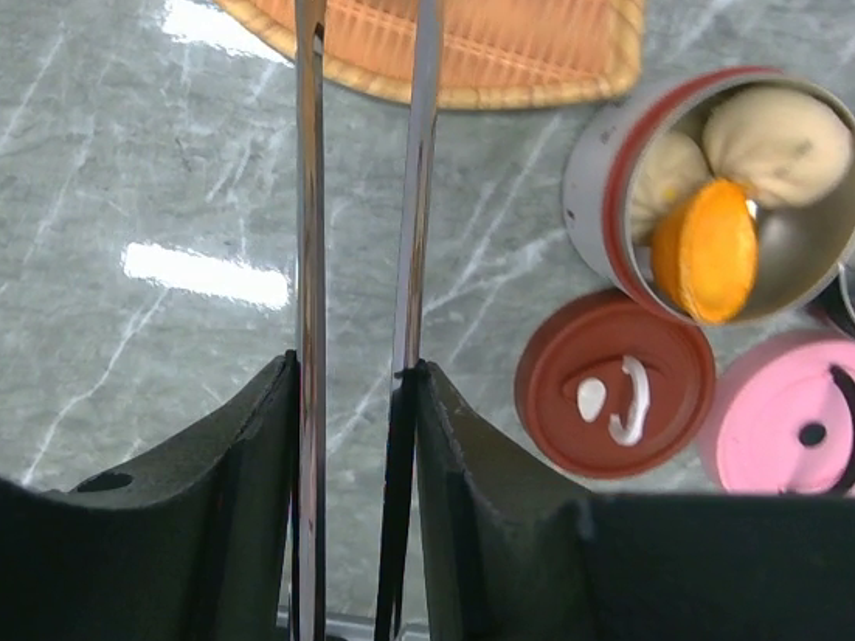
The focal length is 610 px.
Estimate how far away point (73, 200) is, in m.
0.314
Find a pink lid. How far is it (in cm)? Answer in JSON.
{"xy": [778, 433], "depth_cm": 36.4}
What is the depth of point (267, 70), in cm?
30.2
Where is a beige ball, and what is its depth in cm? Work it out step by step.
Pixel: (778, 140)
Endpoints: (722, 104), (836, 185)
Size in pixels = √((836 - 722)² + (185 - 104)²) = 140 px
True size ≈ 5.8 cm
Depth = focal length · true size / size in pixels = 610 · 5.8 / 140 = 25.3 cm
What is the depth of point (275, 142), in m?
0.312
